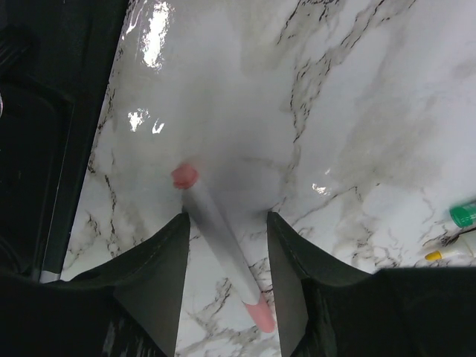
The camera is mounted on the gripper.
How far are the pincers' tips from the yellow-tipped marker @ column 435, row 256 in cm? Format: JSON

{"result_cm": 11.5}

